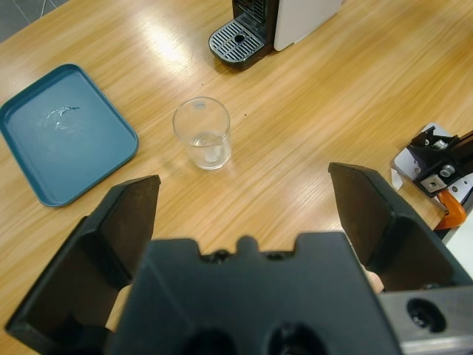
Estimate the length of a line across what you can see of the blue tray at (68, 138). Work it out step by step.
Physical size ~ 17.4 cm
Opposite edges: (19, 165), (109, 101)
Size in the image = sqrt((109 - 19)**2 + (165 - 101)**2) = 110 px
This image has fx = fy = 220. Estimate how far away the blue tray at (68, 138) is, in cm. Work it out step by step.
Depth = focal length * physical size / size in the image = 220 * 17.4 / 110 = 34.8 cm
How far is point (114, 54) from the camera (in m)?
0.408
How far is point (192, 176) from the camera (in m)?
0.343
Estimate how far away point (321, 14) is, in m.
0.400
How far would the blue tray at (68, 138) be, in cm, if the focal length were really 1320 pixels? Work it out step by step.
Depth = focal length * physical size / size in the image = 1320 * 17.4 / 110 = 208.8 cm
